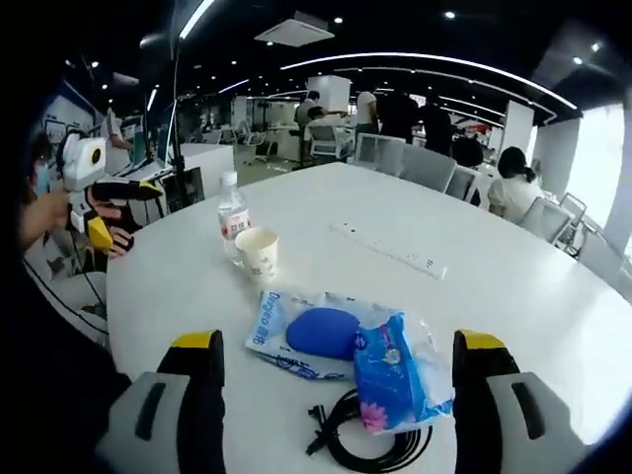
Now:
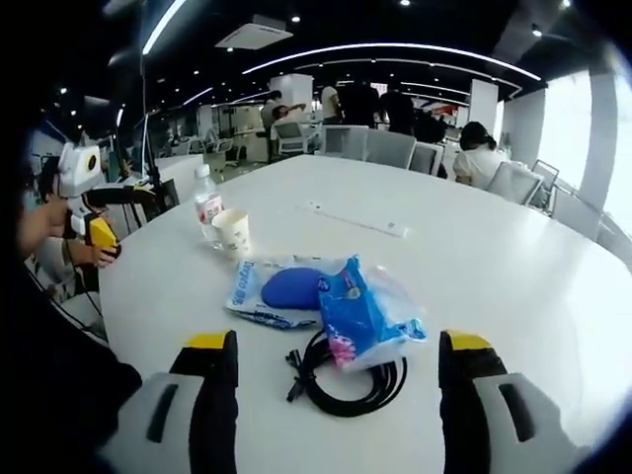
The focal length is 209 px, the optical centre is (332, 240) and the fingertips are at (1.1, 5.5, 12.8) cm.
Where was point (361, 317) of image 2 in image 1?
[399, 386]
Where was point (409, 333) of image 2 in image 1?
[444, 410]
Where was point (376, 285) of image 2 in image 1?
[422, 358]
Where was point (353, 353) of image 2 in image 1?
[384, 421]
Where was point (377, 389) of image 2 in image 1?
[397, 449]
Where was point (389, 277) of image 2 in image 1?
[434, 348]
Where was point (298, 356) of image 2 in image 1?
[323, 413]
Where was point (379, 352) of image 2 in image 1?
[413, 426]
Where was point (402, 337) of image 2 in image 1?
[439, 415]
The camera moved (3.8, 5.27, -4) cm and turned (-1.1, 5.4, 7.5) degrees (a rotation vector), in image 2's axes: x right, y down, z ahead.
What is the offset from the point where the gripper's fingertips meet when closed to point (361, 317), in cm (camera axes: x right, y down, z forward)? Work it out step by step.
Same point in image 1: (399, 386)
Lens distortion: too large to triangulate
Depth ~ 20.6 cm
Right of the camera ~ 3.1 cm
Down from the camera ~ 8.0 cm
Offset = (right, down, depth) - fingertips = (3.1, 8.0, 20.6) - (1.1, 5.5, 12.8) = (2.0, 2.5, 7.8) cm
Between the fingers? no
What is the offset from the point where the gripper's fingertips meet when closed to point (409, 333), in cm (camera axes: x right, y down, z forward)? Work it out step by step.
Same point in image 1: (444, 410)
Lens distortion: too large to triangulate
Depth ~ 17.5 cm
Right of the camera ~ 7.3 cm
Down from the camera ~ 8.8 cm
Offset = (right, down, depth) - fingertips = (7.3, 8.8, 17.5) - (1.1, 5.5, 12.8) = (6.2, 3.3, 4.7) cm
Between the fingers? no
